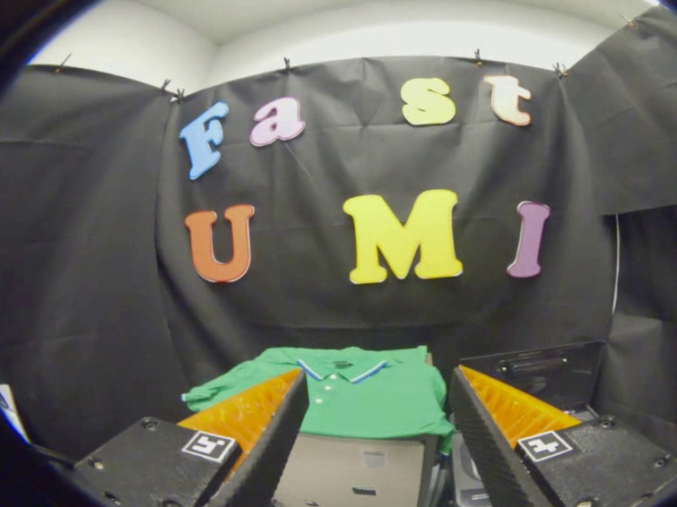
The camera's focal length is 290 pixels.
Input: how far away is point <494, 71> from the camera in this shot
Use a full sentence.
Output: Point <494, 71> lies at roughly 32.8 inches from the camera.
Input: Distance of point <576, 287> from the lens? Use a full sentence.
Output: The camera is separated from point <576, 287> by 30.7 inches.
Input: distance camera point <469, 416>
Use a full sentence.
Output: The distance between the lens and point <469, 416> is 3.9 inches.
Input: Which of these is closer to the viewer: point <174, 195> or point <412, 116>? Use a full sentence.
Output: Of point <412, 116> and point <174, 195>, the one nearer the lens is point <412, 116>.
Input: So how far away from us is point <221, 90> in this picture? Use a full sentence.
Output: From the look of it, point <221, 90> is 42.0 inches from the camera.
